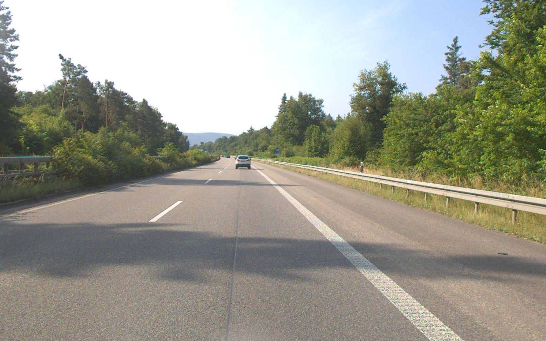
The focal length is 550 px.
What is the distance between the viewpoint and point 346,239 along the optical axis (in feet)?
33.7

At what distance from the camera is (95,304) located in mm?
5593

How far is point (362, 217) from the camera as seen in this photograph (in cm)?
1396

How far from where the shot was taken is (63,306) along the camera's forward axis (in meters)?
5.51

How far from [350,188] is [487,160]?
8.11m

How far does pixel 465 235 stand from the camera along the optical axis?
36.3 ft

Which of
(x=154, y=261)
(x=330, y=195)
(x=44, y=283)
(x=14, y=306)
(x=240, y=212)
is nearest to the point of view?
(x=14, y=306)

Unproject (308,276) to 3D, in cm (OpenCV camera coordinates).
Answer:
(46, 129, 712)

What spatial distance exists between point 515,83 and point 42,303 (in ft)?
62.8

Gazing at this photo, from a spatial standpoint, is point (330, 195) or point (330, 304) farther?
point (330, 195)

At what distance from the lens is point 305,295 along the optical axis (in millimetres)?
6123

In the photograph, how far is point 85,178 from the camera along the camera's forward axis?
23125 mm

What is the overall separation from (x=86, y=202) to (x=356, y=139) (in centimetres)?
3471

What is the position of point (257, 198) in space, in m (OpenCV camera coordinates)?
(-0.55, 0.94, 19.63)

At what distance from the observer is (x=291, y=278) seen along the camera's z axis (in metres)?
7.01

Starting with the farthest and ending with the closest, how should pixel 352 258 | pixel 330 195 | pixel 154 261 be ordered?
pixel 330 195
pixel 352 258
pixel 154 261

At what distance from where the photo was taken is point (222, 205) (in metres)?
16.7

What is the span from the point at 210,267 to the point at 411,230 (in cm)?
556

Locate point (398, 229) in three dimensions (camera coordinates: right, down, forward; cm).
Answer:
(265, 119, 1176)

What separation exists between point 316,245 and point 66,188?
14406 mm

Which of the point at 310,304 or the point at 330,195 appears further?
the point at 330,195

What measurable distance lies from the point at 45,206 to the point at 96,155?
40.3ft

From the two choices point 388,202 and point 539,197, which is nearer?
point 539,197
